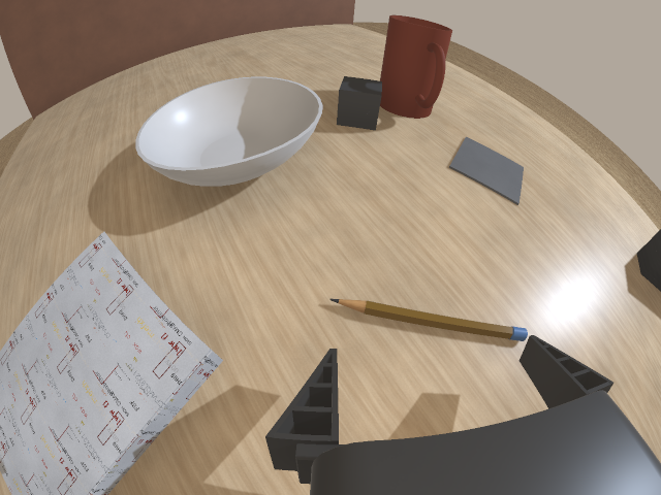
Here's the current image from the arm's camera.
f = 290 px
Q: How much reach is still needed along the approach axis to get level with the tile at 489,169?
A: 0.171 m
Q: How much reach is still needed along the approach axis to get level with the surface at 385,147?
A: 0.184 m
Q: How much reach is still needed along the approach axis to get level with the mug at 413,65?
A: 0.208 m
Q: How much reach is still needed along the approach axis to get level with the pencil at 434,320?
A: 0.034 m
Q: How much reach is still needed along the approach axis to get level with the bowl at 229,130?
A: 0.191 m
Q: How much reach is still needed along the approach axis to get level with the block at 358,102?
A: 0.195 m
